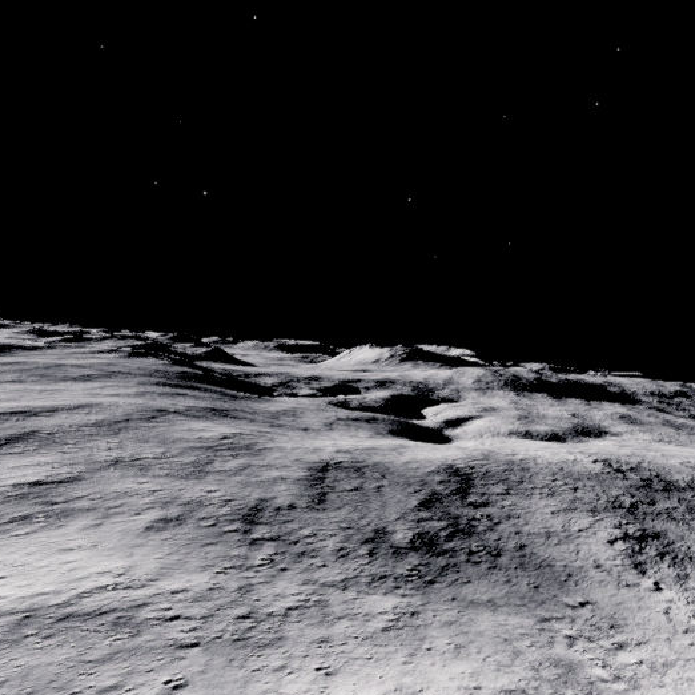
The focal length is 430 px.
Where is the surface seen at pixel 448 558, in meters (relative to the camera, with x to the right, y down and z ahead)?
(8.32, 17.88, 35.81)

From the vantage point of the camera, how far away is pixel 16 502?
38254mm

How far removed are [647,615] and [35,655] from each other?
1488 inches

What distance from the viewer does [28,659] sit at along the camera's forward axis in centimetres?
1729

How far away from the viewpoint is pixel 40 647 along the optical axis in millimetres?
18110

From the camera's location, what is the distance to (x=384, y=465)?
5968 centimetres

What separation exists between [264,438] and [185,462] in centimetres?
1986

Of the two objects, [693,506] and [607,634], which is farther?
[693,506]

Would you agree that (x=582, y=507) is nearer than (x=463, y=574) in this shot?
No

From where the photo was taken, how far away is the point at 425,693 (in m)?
19.0

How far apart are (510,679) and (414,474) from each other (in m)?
35.5

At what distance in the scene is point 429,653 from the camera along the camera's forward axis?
74.8ft

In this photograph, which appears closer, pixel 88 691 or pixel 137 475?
pixel 88 691

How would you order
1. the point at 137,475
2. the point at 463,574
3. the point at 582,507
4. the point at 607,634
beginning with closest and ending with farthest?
the point at 607,634, the point at 463,574, the point at 137,475, the point at 582,507

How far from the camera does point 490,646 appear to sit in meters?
24.6

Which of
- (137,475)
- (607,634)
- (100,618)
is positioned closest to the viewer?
(100,618)

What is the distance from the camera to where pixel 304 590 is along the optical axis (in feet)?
90.8

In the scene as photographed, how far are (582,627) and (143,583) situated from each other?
28.6 metres

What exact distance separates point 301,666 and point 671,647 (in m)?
24.0

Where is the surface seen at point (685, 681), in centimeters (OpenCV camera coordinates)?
(1823, 1823, 2366)

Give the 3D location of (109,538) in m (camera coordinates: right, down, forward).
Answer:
(-18.19, 14.79, 31.66)

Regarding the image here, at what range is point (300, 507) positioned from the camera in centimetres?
4212

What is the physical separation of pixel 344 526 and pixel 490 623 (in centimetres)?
1513
